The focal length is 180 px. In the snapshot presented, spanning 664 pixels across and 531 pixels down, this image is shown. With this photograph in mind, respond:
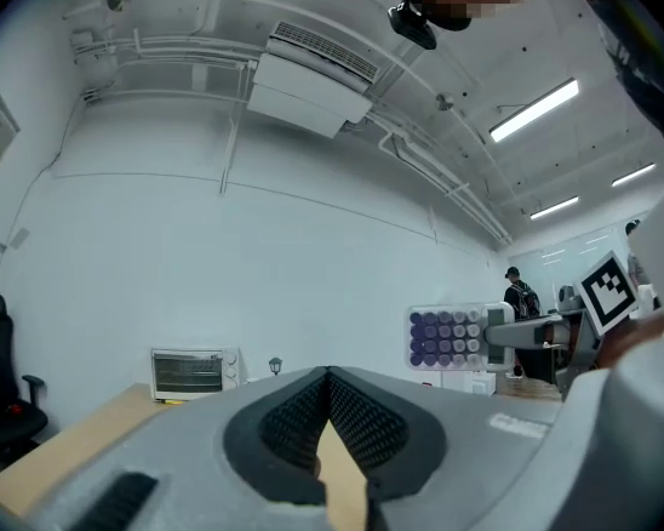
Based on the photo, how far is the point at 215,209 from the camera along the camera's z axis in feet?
3.529

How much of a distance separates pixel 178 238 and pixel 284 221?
721 mm

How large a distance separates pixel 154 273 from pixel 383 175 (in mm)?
2436

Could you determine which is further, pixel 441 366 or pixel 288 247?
pixel 288 247

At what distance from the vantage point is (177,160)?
39.60 inches

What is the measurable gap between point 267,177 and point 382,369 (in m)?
1.825

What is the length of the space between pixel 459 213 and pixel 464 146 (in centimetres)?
128.5

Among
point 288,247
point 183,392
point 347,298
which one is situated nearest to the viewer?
point 183,392

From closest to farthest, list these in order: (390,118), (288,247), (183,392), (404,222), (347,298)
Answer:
1. (183,392)
2. (288,247)
3. (347,298)
4. (390,118)
5. (404,222)

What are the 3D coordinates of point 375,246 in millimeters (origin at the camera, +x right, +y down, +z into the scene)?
(402, -178, 1693)

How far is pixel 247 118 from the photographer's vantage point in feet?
4.668

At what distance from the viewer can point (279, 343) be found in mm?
1049

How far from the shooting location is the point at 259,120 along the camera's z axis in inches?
58.41

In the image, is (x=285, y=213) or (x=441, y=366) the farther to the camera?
(x=285, y=213)

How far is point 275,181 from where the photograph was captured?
136.8cm

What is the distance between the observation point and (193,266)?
0.922m

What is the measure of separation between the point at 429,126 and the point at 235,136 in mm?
2454

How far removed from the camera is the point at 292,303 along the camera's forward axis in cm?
116.6

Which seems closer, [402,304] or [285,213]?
[285,213]

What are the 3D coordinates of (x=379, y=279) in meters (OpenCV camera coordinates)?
(0.428, 0.122, 1.609)

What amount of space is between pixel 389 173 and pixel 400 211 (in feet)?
1.886

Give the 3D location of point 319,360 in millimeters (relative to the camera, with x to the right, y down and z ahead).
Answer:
(-82, 647, 1141)

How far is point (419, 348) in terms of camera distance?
0.780 feet
